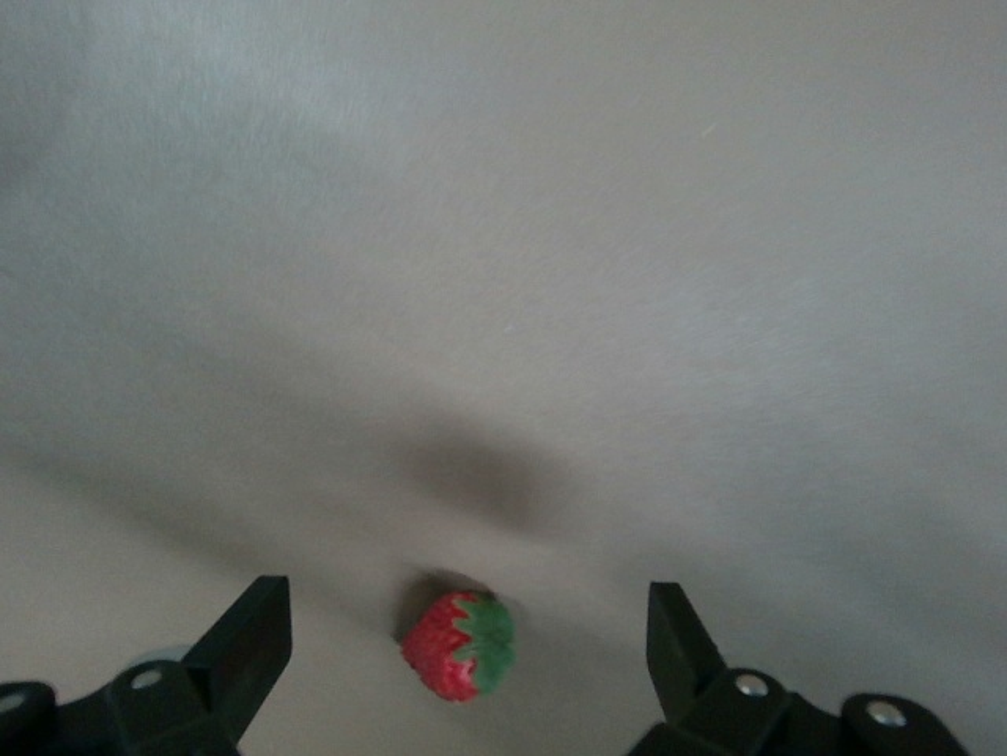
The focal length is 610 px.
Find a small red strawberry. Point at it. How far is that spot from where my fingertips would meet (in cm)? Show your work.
Where the fingertips would meet: at (470, 615), depth: about 16.4 cm
Small red strawberry: at (460, 649), depth: about 18.8 cm
Forward = object depth - fingertip depth = 18.8 - 16.4 = 2.4 cm
Right of the fingertips: about -0.5 cm
Down from the fingertips: about 2.0 cm
Total distance = sqrt(forward^2 + right^2 + down^2) = sqrt(2.4^2 + (-0.5)^2 + 2.0^2) = 3.2 cm
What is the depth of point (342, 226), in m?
0.18
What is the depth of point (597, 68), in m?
0.18
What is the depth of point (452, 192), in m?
0.18
